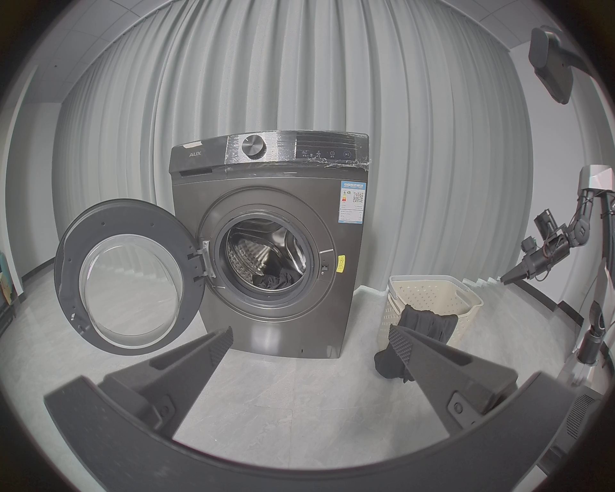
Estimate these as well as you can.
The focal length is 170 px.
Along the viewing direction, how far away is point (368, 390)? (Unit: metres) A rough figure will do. 0.50 meters.
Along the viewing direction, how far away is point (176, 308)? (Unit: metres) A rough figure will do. 0.35 meters.
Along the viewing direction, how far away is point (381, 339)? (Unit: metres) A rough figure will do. 0.68 meters.
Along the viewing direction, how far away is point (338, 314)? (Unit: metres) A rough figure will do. 0.55 meters.
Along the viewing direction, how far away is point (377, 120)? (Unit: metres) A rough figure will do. 0.81 meters.
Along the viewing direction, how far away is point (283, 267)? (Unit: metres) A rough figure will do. 0.80 meters.
